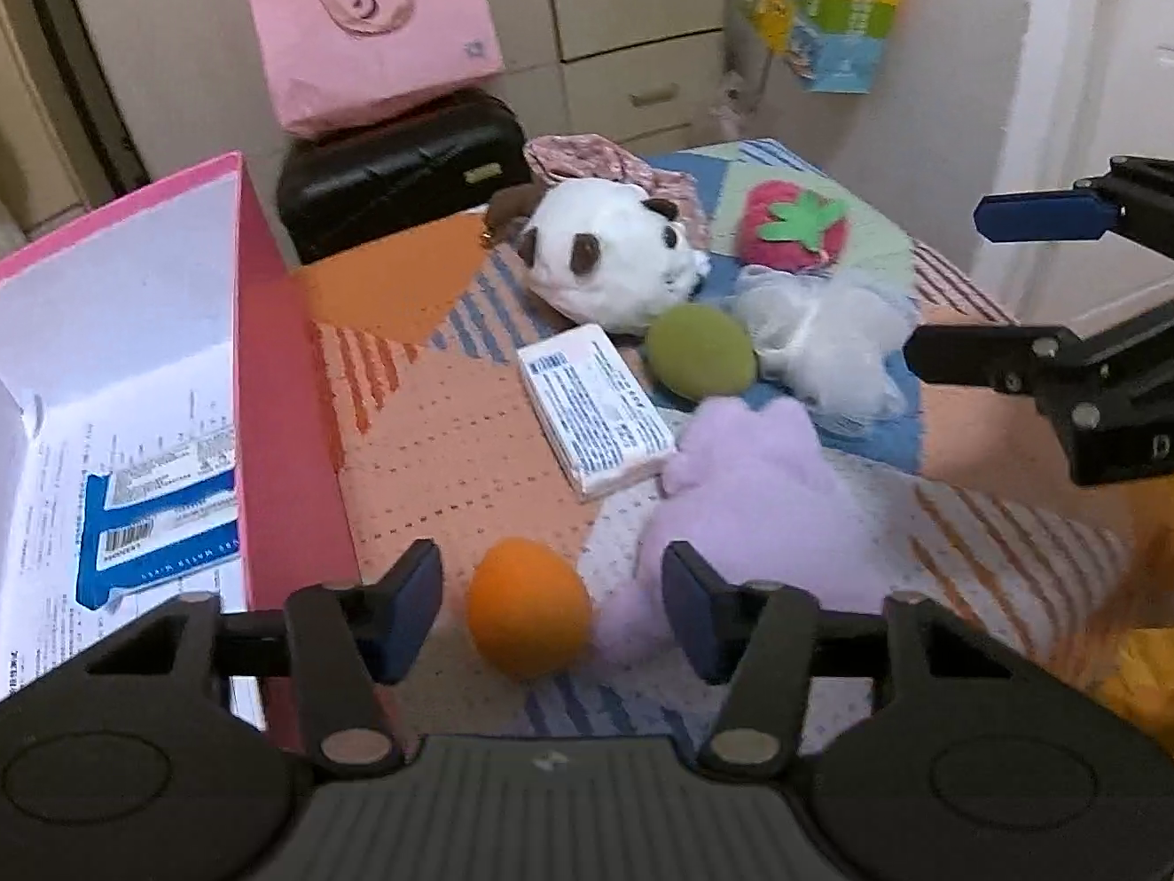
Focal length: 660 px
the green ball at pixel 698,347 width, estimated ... 0.045 metres
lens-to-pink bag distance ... 0.771 metres
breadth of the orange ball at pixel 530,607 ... 0.044 metres
